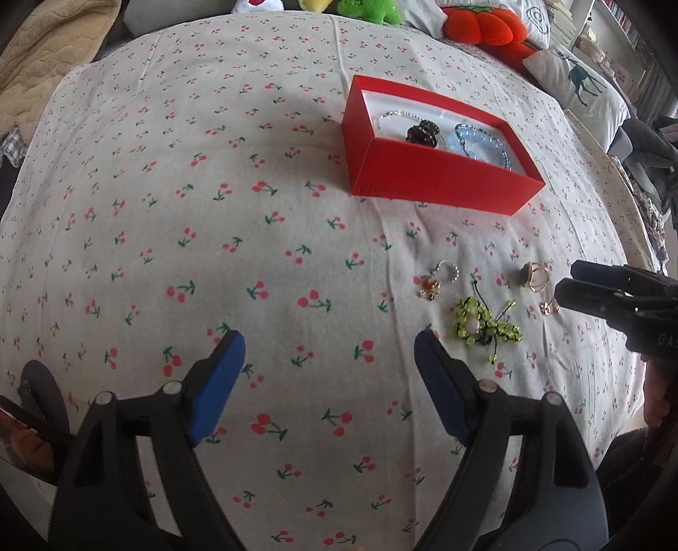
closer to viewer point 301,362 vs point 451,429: point 451,429
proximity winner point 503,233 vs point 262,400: point 262,400
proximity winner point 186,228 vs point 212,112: point 186,228
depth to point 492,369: 14.4cm
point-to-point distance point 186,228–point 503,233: 25.7cm
